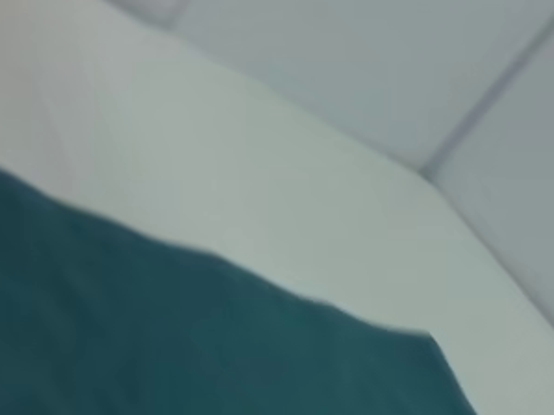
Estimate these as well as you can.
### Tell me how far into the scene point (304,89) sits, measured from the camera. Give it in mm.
Somewhere near 1122 mm.

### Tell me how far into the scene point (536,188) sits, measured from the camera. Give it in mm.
Somewhere near 1167 mm.

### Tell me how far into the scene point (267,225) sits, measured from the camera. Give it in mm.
Somewhere near 766 mm.

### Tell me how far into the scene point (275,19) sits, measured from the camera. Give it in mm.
Somewhere near 1063 mm.

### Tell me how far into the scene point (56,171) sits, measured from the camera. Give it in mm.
Somewhere near 605 mm.

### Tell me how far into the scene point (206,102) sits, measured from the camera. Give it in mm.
Somewhere near 908 mm.

